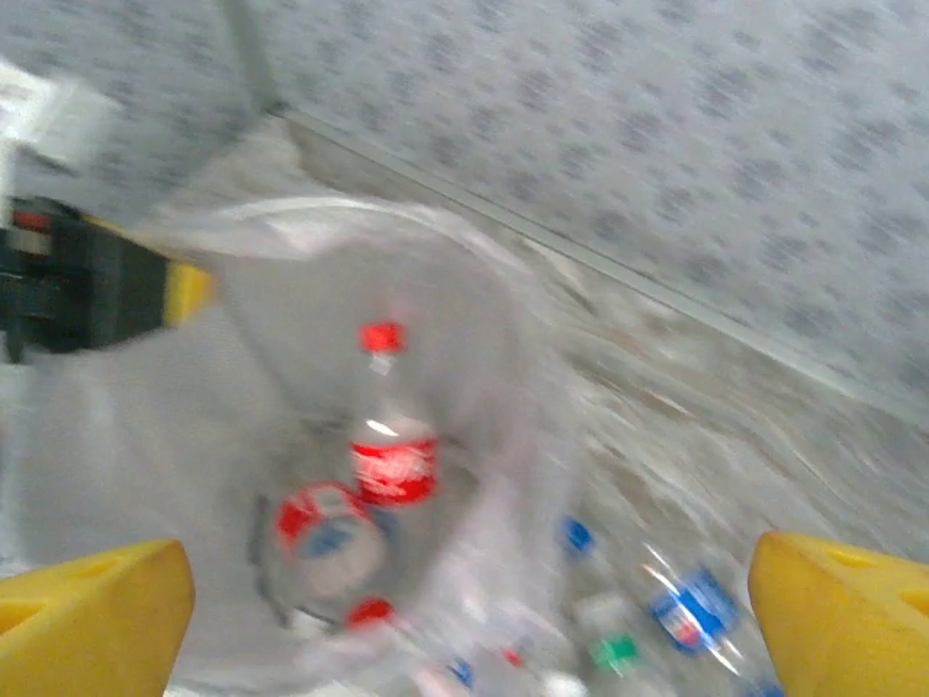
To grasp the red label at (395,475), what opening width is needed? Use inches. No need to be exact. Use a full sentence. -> Width-wise, the red label at (395,475) comes in at 2 inches.
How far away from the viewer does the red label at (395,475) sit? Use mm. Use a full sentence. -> The estimated depth of the red label at (395,475) from the camera is 402 millimetres.
